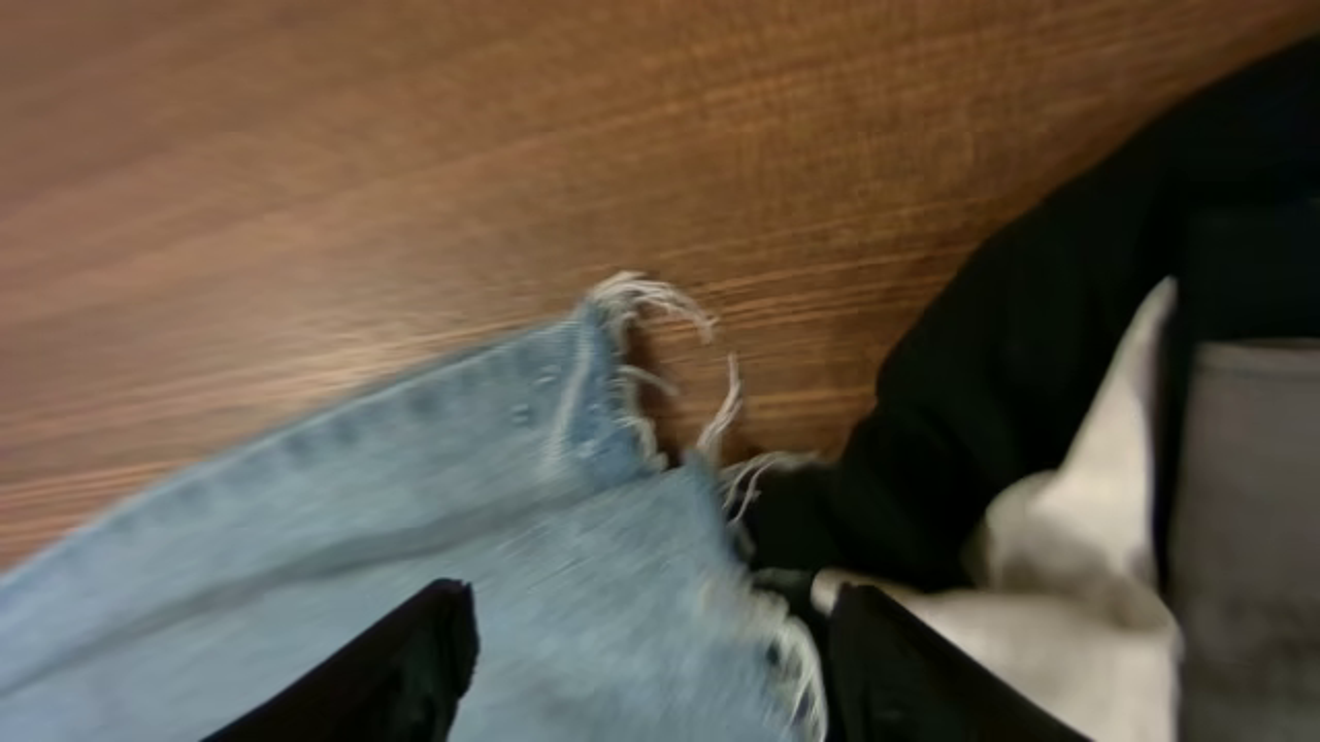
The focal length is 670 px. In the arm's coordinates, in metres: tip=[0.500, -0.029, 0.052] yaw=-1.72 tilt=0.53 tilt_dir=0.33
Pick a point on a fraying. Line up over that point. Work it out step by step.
Fraying: at (745, 473)
Going straight down, the gripper lands at: (717, 536)
Error right in the picture ≈ 0.005 m
Error up in the picture ≈ 0.013 m
Picture right, in the arm's axes = (cos(yaw), sin(yaw)) = (cos(-1.72), sin(-1.72)) = (-0.149, -0.989)
Picture up, in the arm's axes = (-sin(yaw), cos(yaw)) = (0.989, -0.149)
Move = error right × picture right + error up × picture up = 0.005 × (-0.149, -0.989) + 0.013 × (0.989, -0.149) = (0.012, -0.007) m
Target = tip + move = (0.500, -0.029) + (0.012, -0.007) = (0.512, -0.036) m
Distance to move = √(0.012² + (-0.007)²) = 0.014 m
Lined up before the move (within 0.02 m)? 0.014 < 0.02, so yes
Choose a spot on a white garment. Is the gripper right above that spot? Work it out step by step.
White garment: at (1065, 625)
Going straight down, the gripper lands at: (717, 536)
Error right in the picture ≈ 0.058 m
Error up in the picture ≈ -0.002 m
Picture right, in the arm's axes = (cos(yaw), sin(yaw)) = (cos(-1.72), sin(-1.72)) = (-0.149, -0.989)
Picture up, in the arm's axes = (-sin(yaw), cos(yaw)) = (0.989, -0.149)
Move = error right × picture right + error up × picture up = 0.058 × (-0.149, -0.989) + (-0.002) × (0.989, -0.149) = (-0.011, -0.057) m
Target = tip + move = (0.500, -0.029) + (-0.011, -0.057) = (0.489, -0.086) m
Distance to move = √((-0.011)² + (-0.057)²) = 0.058 m
Lined up (within 0.02 m)? 0.058 ≥ 0.02, so no
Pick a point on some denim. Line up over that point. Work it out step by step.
Denim: at (479, 475)
Going straight down, the gripper lands at: (717, 536)
Error right in the picture ≈ -0.062 m
Error up in the picture ≈ 0.010 m
Picture right, in the arm's axes = (cos(yaw), sin(yaw)) = (cos(-1.72), sin(-1.72)) = (-0.149, -0.989)
Picture up, in the arm's axes = (-sin(yaw), cos(yaw)) = (0.989, -0.149)
Move = error right × picture right + error up × picture up = -0.062 × (-0.149, -0.989) + 0.010 × (0.989, -0.149) = (0.019, 0.060) m
Target = tip + move = (0.500, -0.029) + (0.019, 0.060) = (0.519, 0.031) m
Distance to move = √(0.019² + 0.060²) = 0.063 m
Lined up before the move (within 0.02 m)? 0.063 ≥ 0.02, so no
